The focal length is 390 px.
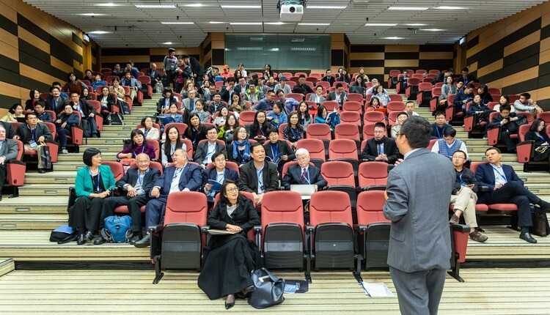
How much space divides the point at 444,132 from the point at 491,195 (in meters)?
1.12

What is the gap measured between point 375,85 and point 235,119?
4.12 meters

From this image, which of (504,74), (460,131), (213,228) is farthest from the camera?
(504,74)

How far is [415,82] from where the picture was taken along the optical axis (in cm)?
1130

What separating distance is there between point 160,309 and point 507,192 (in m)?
3.75

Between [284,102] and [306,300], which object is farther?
[284,102]

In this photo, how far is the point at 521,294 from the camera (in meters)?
3.19

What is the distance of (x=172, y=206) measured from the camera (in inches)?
153

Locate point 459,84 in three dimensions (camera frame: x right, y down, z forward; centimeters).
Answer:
(412, -163, 868)

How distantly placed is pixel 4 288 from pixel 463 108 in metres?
7.84

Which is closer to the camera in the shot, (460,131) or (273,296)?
(273,296)

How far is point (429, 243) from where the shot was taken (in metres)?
1.78

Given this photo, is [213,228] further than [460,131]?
No

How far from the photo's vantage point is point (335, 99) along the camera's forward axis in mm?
8305

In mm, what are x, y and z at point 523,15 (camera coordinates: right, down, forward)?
(6118, -3497, 9578)

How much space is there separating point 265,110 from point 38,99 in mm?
4164

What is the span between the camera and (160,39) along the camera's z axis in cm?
1390

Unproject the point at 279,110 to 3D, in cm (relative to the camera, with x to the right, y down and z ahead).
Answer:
(8, -80, 671)

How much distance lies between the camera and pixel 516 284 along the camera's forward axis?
3.40 meters

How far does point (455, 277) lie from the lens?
11.6ft

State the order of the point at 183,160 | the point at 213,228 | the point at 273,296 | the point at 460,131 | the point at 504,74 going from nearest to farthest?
the point at 273,296, the point at 213,228, the point at 183,160, the point at 460,131, the point at 504,74

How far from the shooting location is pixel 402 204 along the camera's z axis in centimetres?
176

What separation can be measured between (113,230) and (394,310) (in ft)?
9.08
